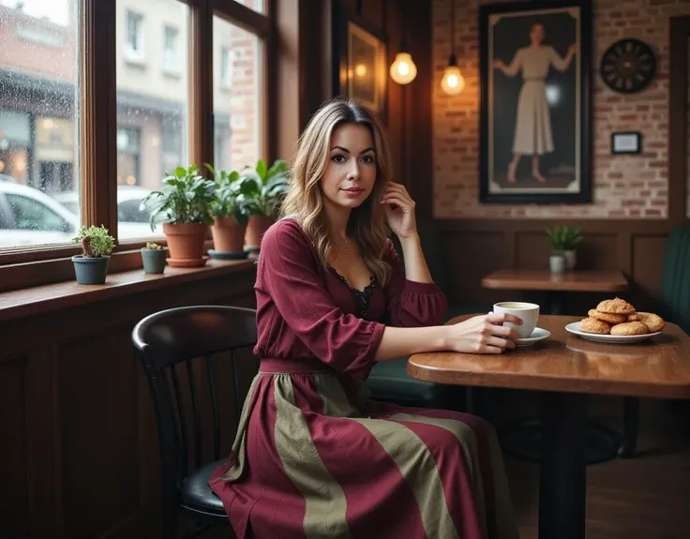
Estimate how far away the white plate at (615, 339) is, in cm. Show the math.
Edges: (565, 325), (656, 336)
Real size ~ 23.0 cm
Size in the image = sqrt((656 - 565)**2 + (336 - 325)**2) = 92 px
Focal length ~ 770 px
Depth = focal length * real size / size in the image = 770 * 23.0 / 92 = 192.5 cm
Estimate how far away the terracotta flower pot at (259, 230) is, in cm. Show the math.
Edges: (271, 215), (251, 250)
Real size ~ 18.4 cm
Size in the image = sqrt((271 - 251)**2 + (250 - 215)**2) = 40 px
Depth = focal length * real size / size in the image = 770 * 18.4 / 40 = 354.2 cm
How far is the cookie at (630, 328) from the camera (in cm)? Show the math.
Edges: (610, 330), (649, 329)
Real size ~ 10.0 cm
Size in the image = sqrt((649 - 610)**2 + (330 - 329)**2) = 39 px
Depth = focal length * real size / size in the image = 770 * 10.0 / 39 = 197.4 cm
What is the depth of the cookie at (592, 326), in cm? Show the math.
Edges: (579, 324), (610, 328)
Real size ~ 8.2 cm
Size in the image = sqrt((610 - 579)**2 + (328 - 324)**2) = 31 px
Depth = focal length * real size / size in the image = 770 * 8.2 / 31 = 203.7 cm
